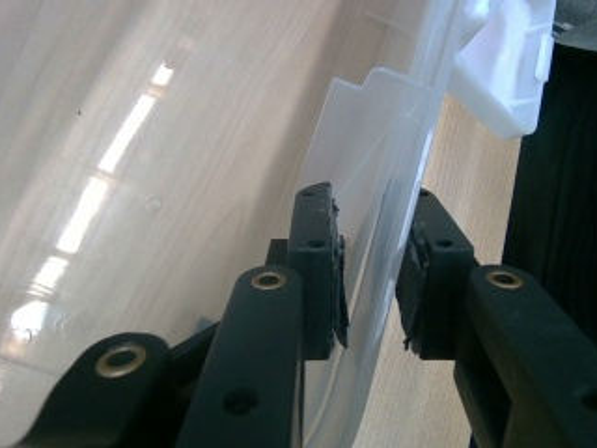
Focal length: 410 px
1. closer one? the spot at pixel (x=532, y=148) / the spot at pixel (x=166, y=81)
the spot at pixel (x=166, y=81)
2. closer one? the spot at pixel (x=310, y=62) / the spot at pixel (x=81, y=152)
the spot at pixel (x=81, y=152)
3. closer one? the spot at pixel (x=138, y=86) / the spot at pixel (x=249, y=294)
the spot at pixel (x=249, y=294)
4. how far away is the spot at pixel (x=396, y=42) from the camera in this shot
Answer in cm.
about 21.5 cm
